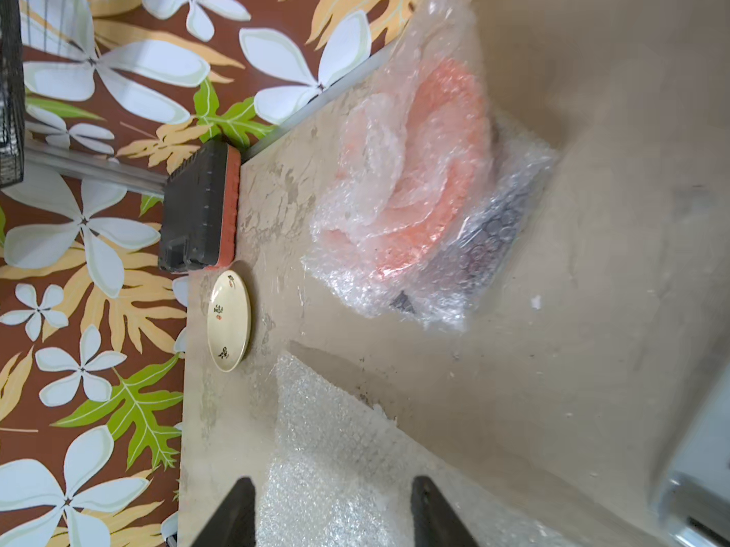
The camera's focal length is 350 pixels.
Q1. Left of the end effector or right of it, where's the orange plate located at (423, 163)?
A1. right

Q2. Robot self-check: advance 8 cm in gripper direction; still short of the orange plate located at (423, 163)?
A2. yes

